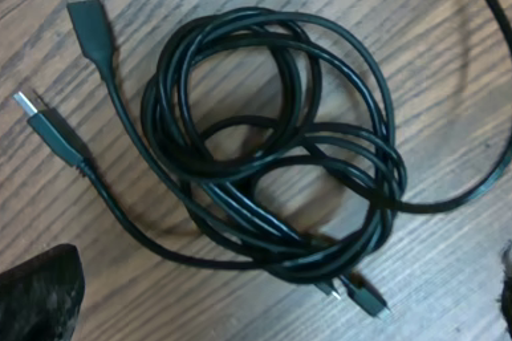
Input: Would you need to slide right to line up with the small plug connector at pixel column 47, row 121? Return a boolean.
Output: False
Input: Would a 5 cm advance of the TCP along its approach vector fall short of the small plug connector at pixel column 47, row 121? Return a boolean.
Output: True
